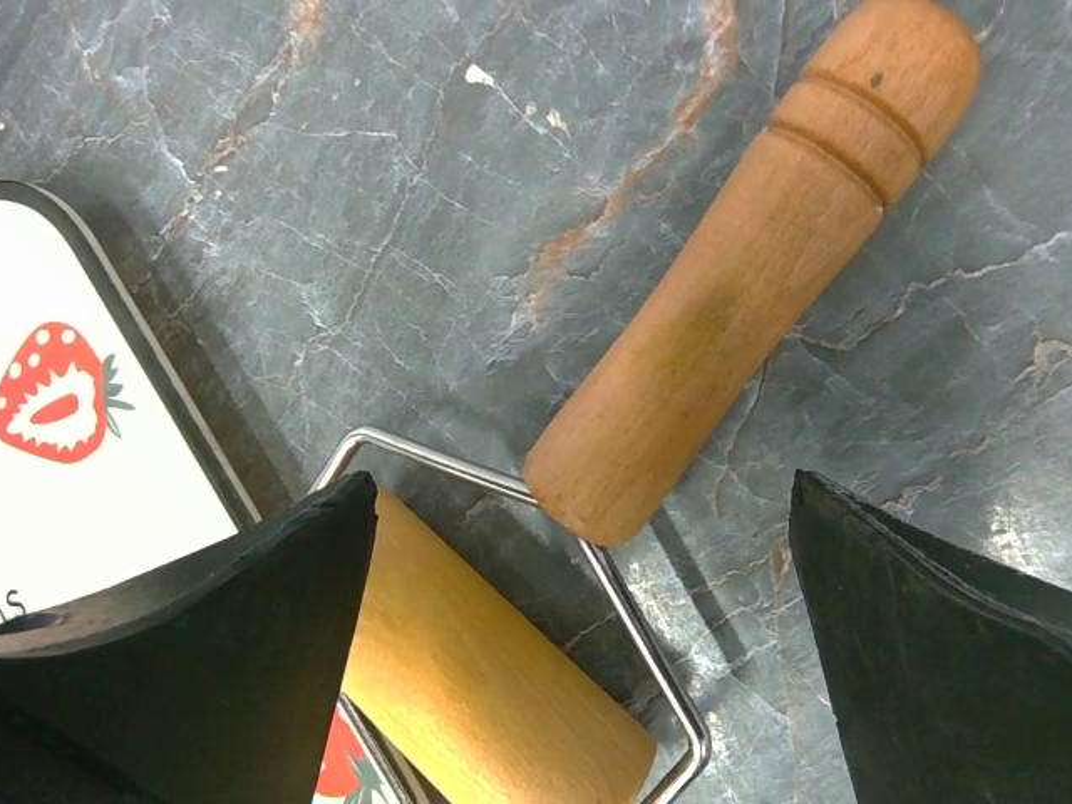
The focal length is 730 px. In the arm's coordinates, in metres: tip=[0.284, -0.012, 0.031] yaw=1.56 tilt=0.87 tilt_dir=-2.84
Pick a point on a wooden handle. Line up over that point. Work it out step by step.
Wooden handle: pixel (865, 118)
Spot straight below the gripper: (582, 488)
Gap right in the picture ≈ 0.053 m
Gap up in the picture ≈ 0.068 m
Picture right, in the arm's axes = (cos(yaw), sin(yaw)) = (cos(1.56), sin(1.56)) = (0.011, 1.000)
Picture up, in the arm's axes = (-sin(yaw), cos(yaw)) = (-1.000, 0.011)
Move = gap right × picture right + gap up × picture up = 0.053 × (0.011, 1.000) + 0.068 × (-1.000, 0.011) = (-0.067, 0.054) m
Goal = tip + move = (0.284, -0.012) + (-0.067, 0.054) = (0.217, 0.042) m
Length of the move = √((-0.067)² + 0.054²) = 0.086 m
Lined up already (within 0.02 m)? 0.086 ≥ 0.02, so no
